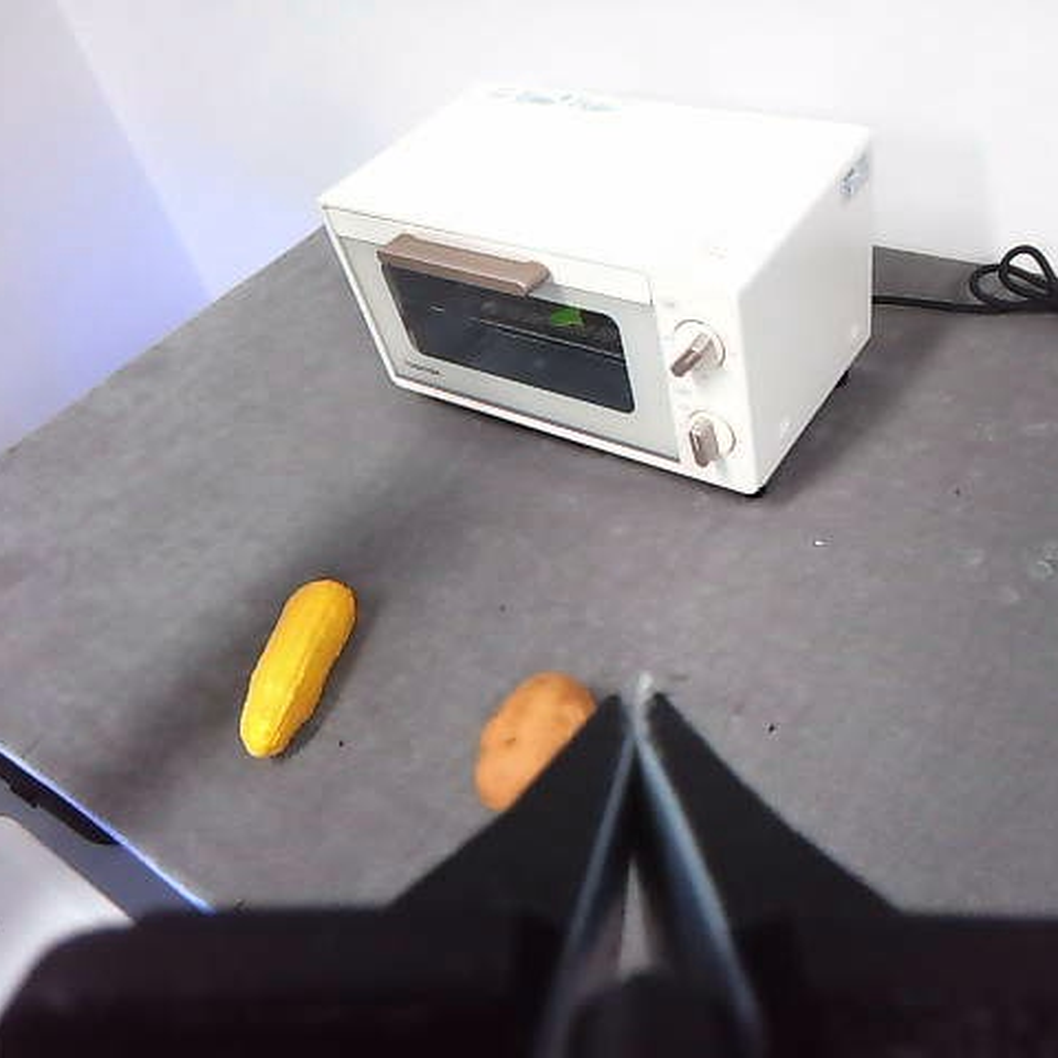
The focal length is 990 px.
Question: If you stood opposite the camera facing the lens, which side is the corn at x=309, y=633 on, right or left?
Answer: Right.

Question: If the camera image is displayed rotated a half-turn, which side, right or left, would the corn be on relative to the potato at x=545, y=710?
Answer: Right.

